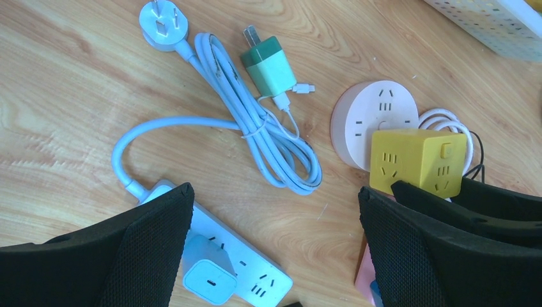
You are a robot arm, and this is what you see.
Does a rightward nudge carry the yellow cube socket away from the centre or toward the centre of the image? away from the centre
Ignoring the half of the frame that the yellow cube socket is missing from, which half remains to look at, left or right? right
